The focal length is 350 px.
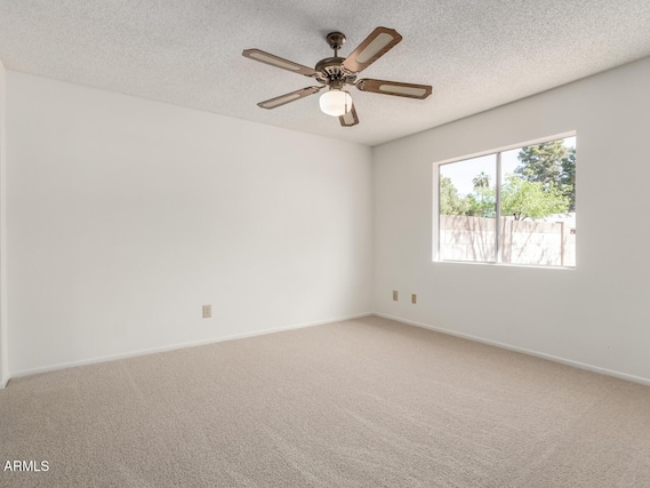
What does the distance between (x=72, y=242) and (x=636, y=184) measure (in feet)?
14.6

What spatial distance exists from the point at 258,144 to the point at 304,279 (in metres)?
1.67

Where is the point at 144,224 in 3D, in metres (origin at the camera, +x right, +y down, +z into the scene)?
(-1.67, -0.18, 3.31)

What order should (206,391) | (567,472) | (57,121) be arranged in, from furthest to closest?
(57,121) > (206,391) > (567,472)

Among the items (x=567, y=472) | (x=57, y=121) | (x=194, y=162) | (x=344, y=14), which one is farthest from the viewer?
(x=194, y=162)

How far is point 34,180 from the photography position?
2846 millimetres

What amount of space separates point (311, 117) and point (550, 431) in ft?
10.9

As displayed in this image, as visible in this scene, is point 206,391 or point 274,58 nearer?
point 274,58

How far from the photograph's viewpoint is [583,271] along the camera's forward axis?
9.30 ft

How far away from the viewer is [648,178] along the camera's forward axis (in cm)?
249

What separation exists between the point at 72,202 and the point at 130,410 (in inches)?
71.7

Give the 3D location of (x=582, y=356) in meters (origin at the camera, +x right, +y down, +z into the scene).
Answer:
(2.12, 0.93, 2.85)

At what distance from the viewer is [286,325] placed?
13.7ft

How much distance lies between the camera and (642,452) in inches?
67.5

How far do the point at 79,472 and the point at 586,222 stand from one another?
3.66m

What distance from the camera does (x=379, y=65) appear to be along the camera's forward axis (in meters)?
2.62

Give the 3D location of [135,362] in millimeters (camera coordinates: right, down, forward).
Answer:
(-1624, 1020, 3059)

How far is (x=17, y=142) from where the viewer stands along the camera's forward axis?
9.16 feet

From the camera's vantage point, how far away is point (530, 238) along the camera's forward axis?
130 inches

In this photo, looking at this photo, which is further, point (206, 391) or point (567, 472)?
point (206, 391)

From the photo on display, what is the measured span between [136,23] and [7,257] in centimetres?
201

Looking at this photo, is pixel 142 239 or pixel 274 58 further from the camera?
pixel 142 239

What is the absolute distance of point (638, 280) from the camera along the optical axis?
8.33 feet
